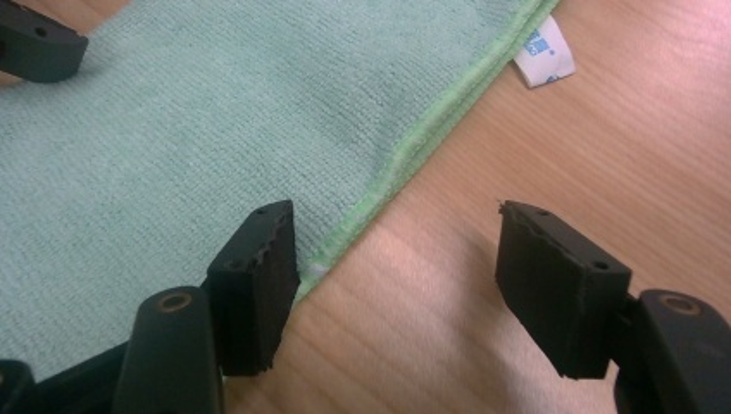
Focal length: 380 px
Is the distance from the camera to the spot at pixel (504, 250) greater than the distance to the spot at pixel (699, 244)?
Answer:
nope
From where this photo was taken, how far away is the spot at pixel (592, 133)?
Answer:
13.0 centimetres
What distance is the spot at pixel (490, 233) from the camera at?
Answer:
11.6 centimetres
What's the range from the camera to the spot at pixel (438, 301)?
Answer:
10.9 centimetres
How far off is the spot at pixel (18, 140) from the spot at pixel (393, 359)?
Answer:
12.4 centimetres
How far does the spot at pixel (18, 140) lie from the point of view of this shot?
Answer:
10.7 centimetres
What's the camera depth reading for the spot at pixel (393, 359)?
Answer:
10.3 centimetres
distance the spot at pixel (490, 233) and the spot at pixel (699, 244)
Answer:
6.6 centimetres
